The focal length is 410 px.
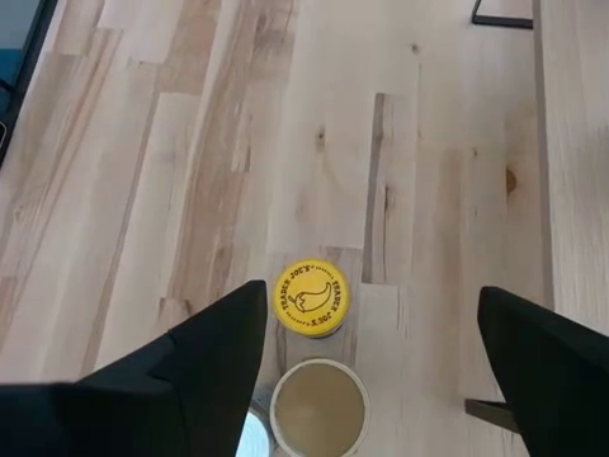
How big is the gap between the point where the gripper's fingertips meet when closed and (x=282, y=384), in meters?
0.156

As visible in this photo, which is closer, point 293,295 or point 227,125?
point 293,295

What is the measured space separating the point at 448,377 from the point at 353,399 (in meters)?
0.138

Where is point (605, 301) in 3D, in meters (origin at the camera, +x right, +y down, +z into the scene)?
(0.161, 0.039, 0.205)

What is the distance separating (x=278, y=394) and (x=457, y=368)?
0.577 ft

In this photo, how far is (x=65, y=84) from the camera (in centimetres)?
45.2

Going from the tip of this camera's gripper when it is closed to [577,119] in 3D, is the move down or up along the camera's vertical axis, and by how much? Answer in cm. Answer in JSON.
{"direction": "up", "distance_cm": 8.6}

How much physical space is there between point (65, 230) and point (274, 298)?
25.4 cm

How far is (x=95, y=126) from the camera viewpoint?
435 mm

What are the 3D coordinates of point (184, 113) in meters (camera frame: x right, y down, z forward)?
(-0.121, -0.117, 0.431)

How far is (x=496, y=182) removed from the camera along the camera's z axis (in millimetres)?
382

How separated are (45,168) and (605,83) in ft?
1.577

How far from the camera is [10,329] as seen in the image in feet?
1.254

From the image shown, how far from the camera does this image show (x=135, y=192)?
41.0 centimetres

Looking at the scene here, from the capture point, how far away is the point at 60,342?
0.375 meters

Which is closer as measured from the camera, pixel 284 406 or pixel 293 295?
pixel 284 406

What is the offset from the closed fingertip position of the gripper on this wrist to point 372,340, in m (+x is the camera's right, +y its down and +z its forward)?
(0.040, 0.078, 0.244)

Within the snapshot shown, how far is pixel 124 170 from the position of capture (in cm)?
41.8

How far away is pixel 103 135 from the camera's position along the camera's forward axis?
431 millimetres

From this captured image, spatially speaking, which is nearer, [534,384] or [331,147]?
[534,384]

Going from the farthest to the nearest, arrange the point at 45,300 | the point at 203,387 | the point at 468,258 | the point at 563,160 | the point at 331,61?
the point at 331,61 → the point at 45,300 → the point at 468,258 → the point at 563,160 → the point at 203,387

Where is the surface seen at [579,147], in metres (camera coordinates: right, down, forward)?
(0.164, -0.048, 0.232)

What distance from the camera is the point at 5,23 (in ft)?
1.977

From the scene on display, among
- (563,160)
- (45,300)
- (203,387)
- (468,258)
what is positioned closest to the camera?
(203,387)

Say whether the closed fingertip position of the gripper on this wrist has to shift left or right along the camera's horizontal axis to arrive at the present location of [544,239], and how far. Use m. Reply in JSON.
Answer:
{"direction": "right", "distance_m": 0.119}

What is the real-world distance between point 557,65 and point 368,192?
18.6cm

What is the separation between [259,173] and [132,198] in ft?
0.405
